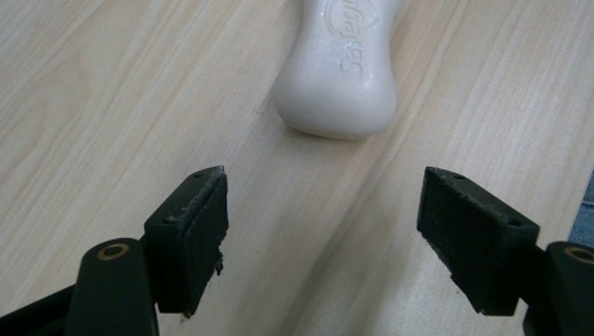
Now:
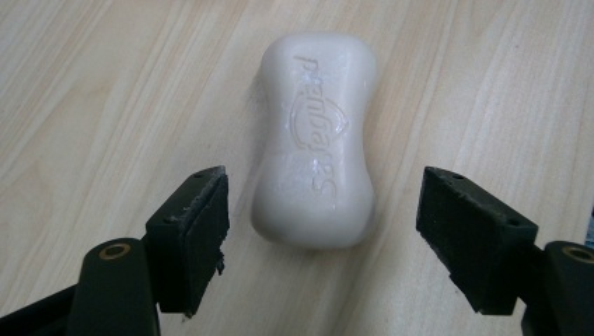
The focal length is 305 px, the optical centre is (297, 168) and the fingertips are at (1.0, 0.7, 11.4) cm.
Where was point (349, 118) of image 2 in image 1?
[380, 15]
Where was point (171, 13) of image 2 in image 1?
out of view
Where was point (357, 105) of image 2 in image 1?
[389, 6]
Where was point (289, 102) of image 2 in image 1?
out of view
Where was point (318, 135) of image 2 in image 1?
[350, 24]
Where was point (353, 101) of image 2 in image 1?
[386, 2]
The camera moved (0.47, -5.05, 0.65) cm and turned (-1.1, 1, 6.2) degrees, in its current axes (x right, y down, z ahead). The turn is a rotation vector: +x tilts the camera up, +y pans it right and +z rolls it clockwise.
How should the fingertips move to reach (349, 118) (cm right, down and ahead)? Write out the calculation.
Same point in image 1: (380, 15)
Lens distortion: small
Corrected for the turn = (380, 15) rotated by (1.1, -1, -6.2) degrees = (358, 0)
Disparity in y = 0 - 118 = -118 px
Pixels from centre = 0 - 168 = -168 px
Depth = (focal length * move down - pixels from centre * move ahead) / disparity = (305 * (-5.05) - (-168) * 0.65) / (-118) = (-1540.25 - (-109.2)) / (-118) = -1431.05 / (-118) = 12.1 cm
Right of the camera = (x - centre x) * depth / focal length = (349 - 297) * 12.1 / 305 = 2.1 cm
Down from the camera = (y - centre y) * depth / focal length = (118 - 168) * 12.1 / 305 = -2.0 cm
Offset = (right, down, depth) - fingertips = (2.1, -2.0, 12.1) - (1.0, 0.7, 11.4) = (1.1, -2.7, 0.7) cm
Between the fingers? no
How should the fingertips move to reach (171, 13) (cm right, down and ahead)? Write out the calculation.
Same point in image 1: out of view, so can't triangulate
Estimated depth ~ 16.7 cm
Right of the camera = (x - centre x) * depth / focal length = (171 - 297) * 16.7 / 305 = -6.9 cm
Down from the camera = (y - centre y) * depth / focal length = (13 - 168) * 16.7 / 305 = -8.5 cm
Offset = (right, down, depth) - fingertips = (-6.9, -8.5, 16.7) - (1.0, 0.7, 11.4) = (-7.9, -9.2, 5.3) cm
Between the fingers? no
